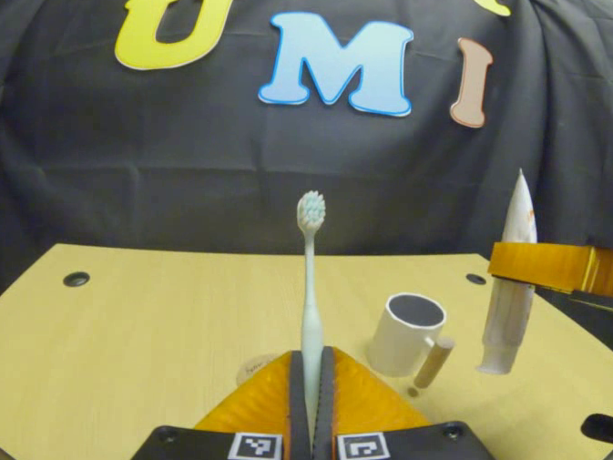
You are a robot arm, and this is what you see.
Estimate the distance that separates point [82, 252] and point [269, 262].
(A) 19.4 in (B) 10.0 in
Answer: (A) 19.4 in
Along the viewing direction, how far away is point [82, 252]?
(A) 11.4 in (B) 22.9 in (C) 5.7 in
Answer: (B) 22.9 in
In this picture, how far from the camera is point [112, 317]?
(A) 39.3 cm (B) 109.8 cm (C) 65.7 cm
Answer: (A) 39.3 cm
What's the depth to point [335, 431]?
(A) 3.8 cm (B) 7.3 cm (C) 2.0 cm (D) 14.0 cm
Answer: (B) 7.3 cm
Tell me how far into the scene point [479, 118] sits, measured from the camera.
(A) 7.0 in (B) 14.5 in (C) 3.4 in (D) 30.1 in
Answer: (D) 30.1 in
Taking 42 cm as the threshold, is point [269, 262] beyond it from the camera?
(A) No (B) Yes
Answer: (B) Yes
